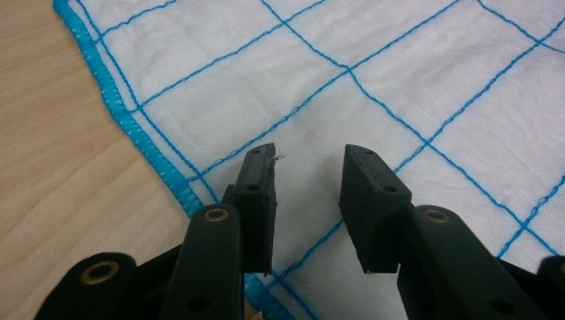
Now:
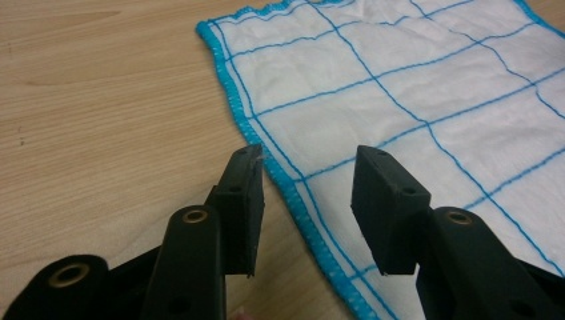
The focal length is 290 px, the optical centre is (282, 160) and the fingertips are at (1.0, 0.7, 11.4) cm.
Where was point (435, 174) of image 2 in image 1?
[362, 131]
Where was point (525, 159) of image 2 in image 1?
[466, 88]
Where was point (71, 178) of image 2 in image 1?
out of view
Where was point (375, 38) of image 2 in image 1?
out of view
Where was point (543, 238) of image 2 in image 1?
[492, 179]
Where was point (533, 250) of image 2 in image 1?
[482, 196]
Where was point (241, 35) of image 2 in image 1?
[109, 4]
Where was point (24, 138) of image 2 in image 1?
out of view
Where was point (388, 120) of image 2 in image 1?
[302, 76]
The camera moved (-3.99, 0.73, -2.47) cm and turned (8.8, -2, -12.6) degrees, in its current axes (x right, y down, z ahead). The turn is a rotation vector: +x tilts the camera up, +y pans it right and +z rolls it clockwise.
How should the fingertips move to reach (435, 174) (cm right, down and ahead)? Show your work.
In image 1: (362, 131)
Lens distortion: small
Without the rotation = (362, 131) rotated by (-8.8, 2, 12.6) degrees = (373, 195)
Parallax in x = 373 − 435 = -62 px
Pixels from centre = 373 − 282 = 91 px
Depth = (focal length × move right − pixels from centre × move ahead) ÷ parallax = (290 × (-3.99) − 91 × (-2.47)) ÷ (-62) = (-1157.1 − (-224.77)) ÷ (-62) = -932.33 ÷ (-62) = 15.0 cm
Right of the camera = (x − centre x) × depth ÷ focal length = (435 − 282) × 15.0 ÷ 290 = 7.9 cm
Down from the camera = (y − centre y) × depth ÷ focal length = (174 − 160) × 15.0 ÷ 290 = 0.7 cm
From the fingertips = (right, down, depth) − fingertips = (7.9, 0.7, 15.0) − (1.0, 0.7, 11.4) = (6.9, 0.0, 3.6) cm
Is that point where the fingertips would close? no
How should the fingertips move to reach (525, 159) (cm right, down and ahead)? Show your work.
In image 1: (466, 88)
Lens distortion: small
Without the rotation = (466, 88) rotated by (-8.8, 2, 12.6) degrees = (484, 175)
Parallax in x = 484 − 525 = -41 px
Pixels from centre = 484 − 282 = 202 px
Depth = (focal length × move right − pixels from centre × move ahead) ÷ parallax = (290 × (-3.99) − 202 × (-2.47)) ÷ (-41) = (-1157.1 − (-498.94)) ÷ (-41) = -658.16 ÷ (-41) = 16.1 cm
Right of the camera = (x − centre x) × depth ÷ focal length = (525 − 282) × 16.1 ÷ 290 = 13.5 cm
Down from the camera = (y − centre y) × depth ÷ focal length = (159 − 160) × 16.1 ÷ 290 = -0.1 cm
From the fingertips = (right, down, depth) − fingertips = (13.5, -0.1, 16.1) − (1.0, 0.7, 11.4) = (12.5, -0.8, 4.7) cm
Is that point where the fingertips would close? no
